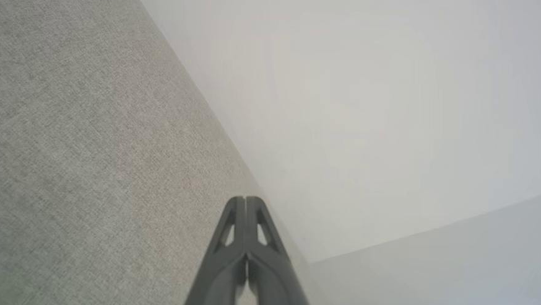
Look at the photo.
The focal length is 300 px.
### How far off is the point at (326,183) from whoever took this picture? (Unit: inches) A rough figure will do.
approx. 28 in

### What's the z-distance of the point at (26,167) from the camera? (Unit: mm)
approx. 149 mm

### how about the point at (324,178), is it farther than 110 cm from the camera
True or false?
false

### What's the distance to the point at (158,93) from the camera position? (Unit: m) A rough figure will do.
approx. 0.30 m

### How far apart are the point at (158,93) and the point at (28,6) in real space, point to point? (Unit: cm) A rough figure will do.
approx. 12 cm

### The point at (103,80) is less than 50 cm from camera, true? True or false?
true

